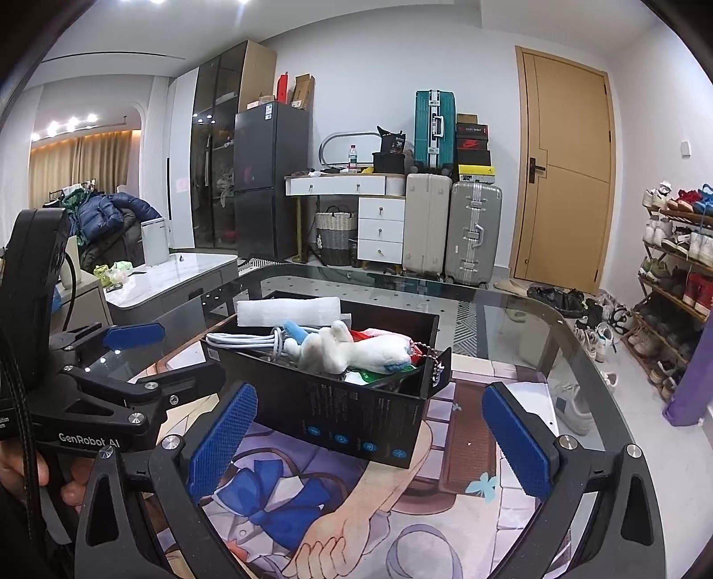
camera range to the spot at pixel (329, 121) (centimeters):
208
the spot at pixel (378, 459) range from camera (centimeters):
18
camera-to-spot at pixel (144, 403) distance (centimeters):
8
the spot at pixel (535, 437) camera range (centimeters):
7
